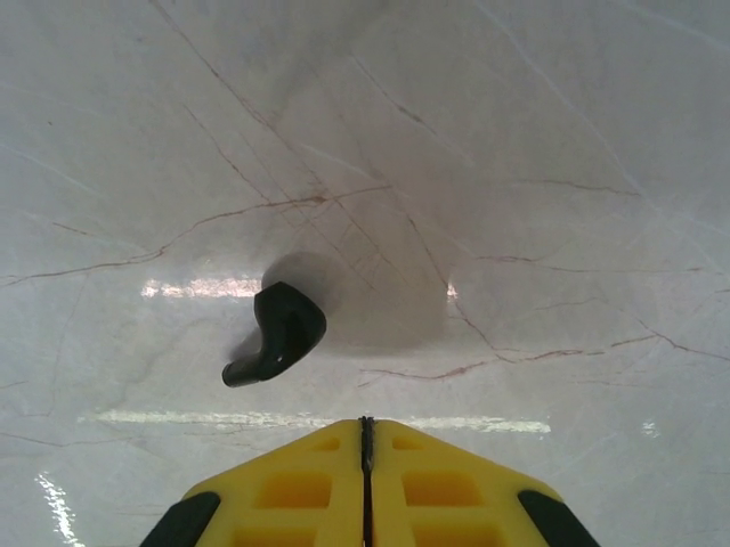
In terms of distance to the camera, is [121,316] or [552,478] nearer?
[121,316]

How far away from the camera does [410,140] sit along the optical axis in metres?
0.082

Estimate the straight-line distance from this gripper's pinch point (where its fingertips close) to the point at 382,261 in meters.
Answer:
0.038

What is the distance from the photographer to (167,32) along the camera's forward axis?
75mm

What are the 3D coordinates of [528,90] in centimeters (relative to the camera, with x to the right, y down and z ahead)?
(3.0, -3.2, 7.8)

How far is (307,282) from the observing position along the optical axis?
0.097 m

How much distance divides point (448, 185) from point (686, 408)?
0.088 metres

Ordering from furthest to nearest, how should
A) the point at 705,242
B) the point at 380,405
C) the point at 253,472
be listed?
the point at 380,405 > the point at 705,242 > the point at 253,472

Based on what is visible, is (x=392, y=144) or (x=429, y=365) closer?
(x=392, y=144)

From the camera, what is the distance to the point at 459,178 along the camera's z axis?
0.281 feet

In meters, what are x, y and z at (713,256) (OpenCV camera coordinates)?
(0.074, -0.004, 0.093)

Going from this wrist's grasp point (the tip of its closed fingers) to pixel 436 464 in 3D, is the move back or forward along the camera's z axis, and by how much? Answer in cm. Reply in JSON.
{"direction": "back", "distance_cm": 2.3}

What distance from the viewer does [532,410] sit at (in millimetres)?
115

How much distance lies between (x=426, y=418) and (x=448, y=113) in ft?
0.248

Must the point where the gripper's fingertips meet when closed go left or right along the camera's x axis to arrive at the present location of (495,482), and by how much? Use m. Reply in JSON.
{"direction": "right", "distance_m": 0.018}

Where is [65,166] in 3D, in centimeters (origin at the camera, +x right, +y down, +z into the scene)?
(-5.7, -2.1, 8.6)

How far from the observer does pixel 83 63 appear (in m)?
0.077

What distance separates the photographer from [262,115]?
3.18 inches

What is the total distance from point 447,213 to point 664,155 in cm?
4.1

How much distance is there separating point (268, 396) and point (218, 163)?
0.195 ft

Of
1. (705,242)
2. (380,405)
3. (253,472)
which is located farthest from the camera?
(380,405)

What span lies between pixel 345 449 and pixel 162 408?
6.5cm

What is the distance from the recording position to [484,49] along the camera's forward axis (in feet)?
0.246

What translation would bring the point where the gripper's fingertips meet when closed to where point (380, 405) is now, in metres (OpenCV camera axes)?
(0.004, -0.002, 0.022)

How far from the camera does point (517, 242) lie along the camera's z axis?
0.092 metres

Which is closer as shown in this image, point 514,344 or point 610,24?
point 610,24

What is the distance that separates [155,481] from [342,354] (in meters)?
0.075
